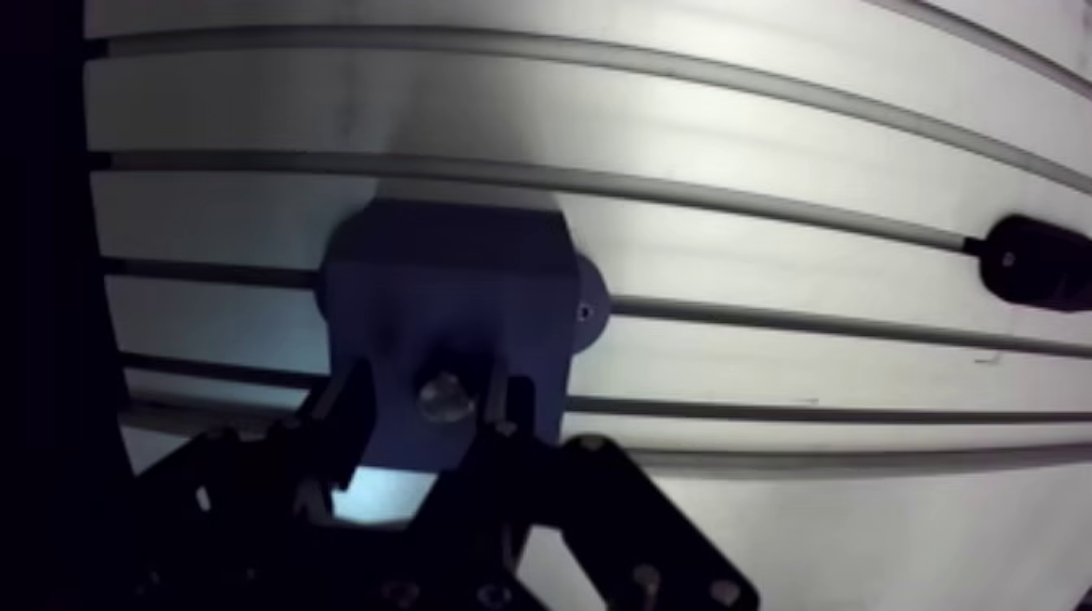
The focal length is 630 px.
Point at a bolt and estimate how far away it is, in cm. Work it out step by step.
Location: (446, 402)
Endpoints: (431, 381), (457, 420)
Size in the image = √((457 − 431)² + (420 − 381)²) = 47 px
True size ≈ 1.4 cm
Depth = focal length × true size / size in the image = 630 × 1.4 / 47 = 18.8 cm
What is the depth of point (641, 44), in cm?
21.1
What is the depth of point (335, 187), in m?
0.231
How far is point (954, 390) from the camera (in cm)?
28.8
